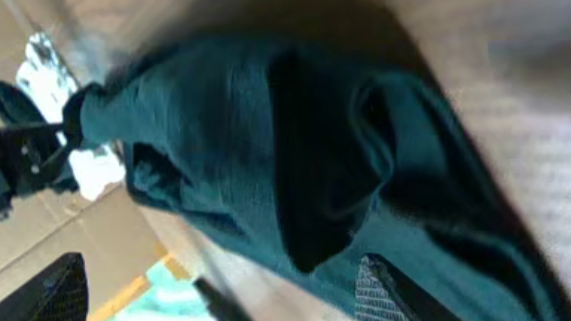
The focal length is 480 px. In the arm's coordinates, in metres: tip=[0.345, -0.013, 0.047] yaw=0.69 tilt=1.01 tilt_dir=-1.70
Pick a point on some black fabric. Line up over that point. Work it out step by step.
Black fabric: pixel (293, 144)
Going straight down, the gripper lands at: (411, 124)
Error right in the picture ≈ -0.012 m
Error up in the picture ≈ 0.004 m
Picture right, in the arm's axes = (cos(yaw), sin(yaw)) = (cos(0.69), sin(0.69)) = (0.771, 0.637)
Picture up, in the arm's axes = (-sin(yaw), cos(yaw)) = (-0.637, 0.771)
Move = error right * picture right + error up * picture up = -0.012 * (0.771, 0.637) + 0.004 * (-0.637, 0.771) = (-0.012, -0.005) m
Target = tip + move = (0.345, -0.013) + (-0.012, -0.005) = (0.333, -0.018) m
Length of the move = sqrt((-0.012)^2 + (-0.005)^2) = 0.013 m
Lined up before the move (within 0.02 m)? 0.013 < 0.02, so yes
